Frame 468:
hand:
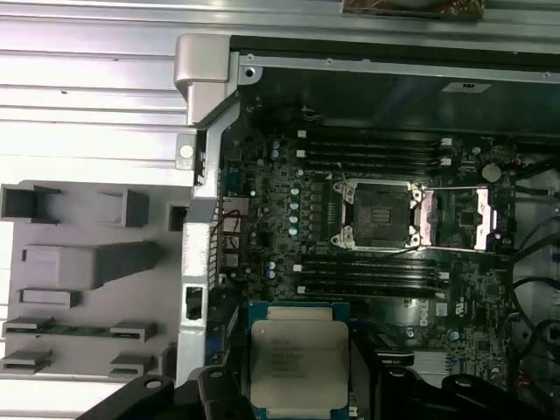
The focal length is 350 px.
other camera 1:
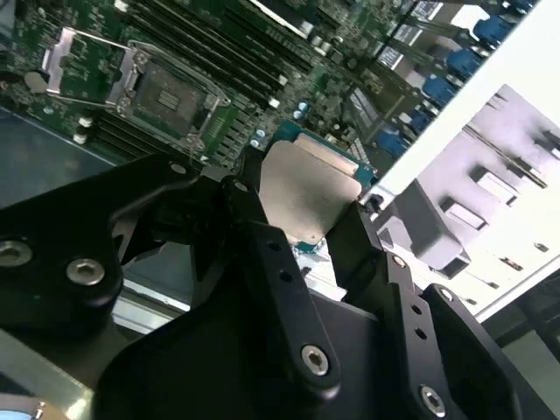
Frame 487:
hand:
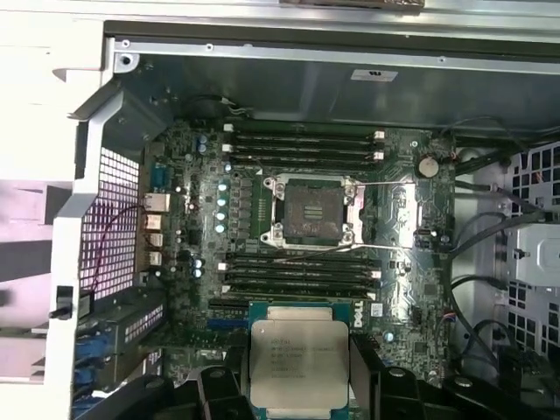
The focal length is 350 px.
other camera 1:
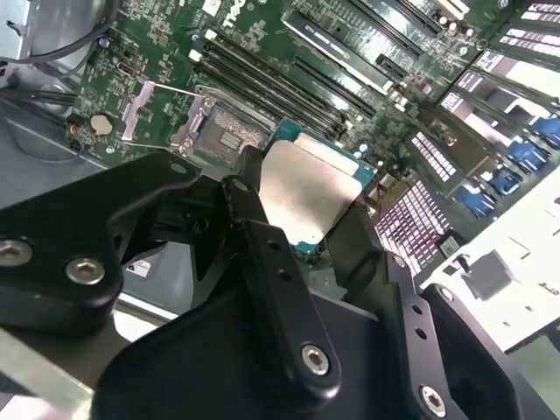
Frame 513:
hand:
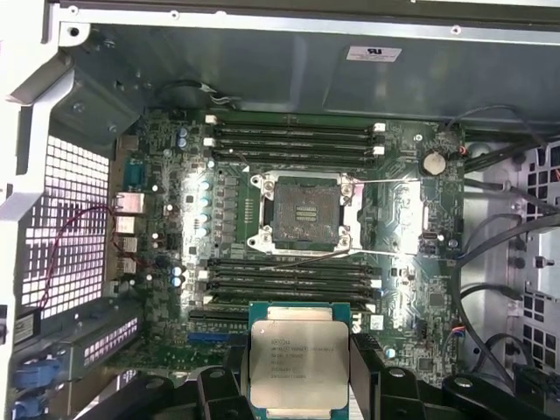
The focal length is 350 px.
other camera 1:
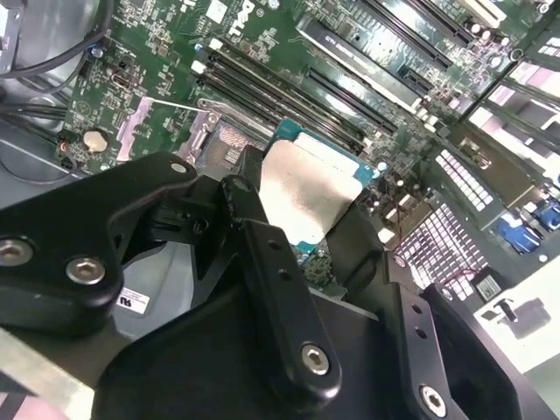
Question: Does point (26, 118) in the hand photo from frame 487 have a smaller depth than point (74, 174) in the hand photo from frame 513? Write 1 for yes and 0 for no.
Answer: 0

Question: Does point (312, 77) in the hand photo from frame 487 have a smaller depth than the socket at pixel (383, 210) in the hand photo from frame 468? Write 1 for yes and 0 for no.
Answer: 1

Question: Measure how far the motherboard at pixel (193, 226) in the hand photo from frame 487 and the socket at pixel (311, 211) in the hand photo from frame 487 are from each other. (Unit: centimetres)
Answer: 12.1 cm.

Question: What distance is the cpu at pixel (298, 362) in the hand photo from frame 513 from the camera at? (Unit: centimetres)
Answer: 14.6 cm.

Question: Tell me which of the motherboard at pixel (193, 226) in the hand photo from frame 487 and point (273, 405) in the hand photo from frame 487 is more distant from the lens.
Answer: The motherboard at pixel (193, 226) in the hand photo from frame 487.

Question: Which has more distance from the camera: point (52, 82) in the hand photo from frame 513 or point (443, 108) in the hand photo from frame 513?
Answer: Point (443, 108) in the hand photo from frame 513.

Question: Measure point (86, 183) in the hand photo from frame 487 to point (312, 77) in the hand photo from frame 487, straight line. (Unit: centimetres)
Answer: 16.8 cm.

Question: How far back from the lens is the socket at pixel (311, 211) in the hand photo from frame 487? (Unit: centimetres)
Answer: 34.9 cm.

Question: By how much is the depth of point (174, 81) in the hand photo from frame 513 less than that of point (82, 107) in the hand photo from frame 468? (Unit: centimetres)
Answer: 12.6 cm.

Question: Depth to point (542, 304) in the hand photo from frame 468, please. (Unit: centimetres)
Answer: 37.4 cm.

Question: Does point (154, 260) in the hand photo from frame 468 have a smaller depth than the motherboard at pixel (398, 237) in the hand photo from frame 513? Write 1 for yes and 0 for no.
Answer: 0

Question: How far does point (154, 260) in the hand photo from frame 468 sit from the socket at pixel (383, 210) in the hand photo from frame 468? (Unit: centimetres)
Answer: 25.0 cm.

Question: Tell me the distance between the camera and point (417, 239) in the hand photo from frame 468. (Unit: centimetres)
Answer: 35.7 cm.

